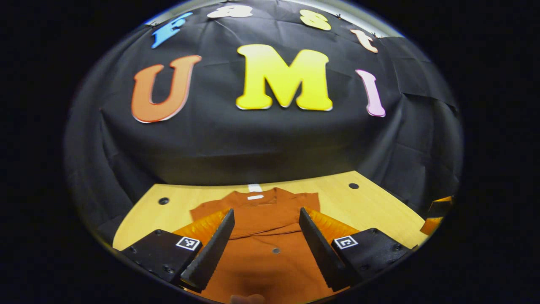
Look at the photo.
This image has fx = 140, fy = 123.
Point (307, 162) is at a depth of 22 inches.
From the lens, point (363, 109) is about 19 inches away.
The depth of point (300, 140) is 19 inches.
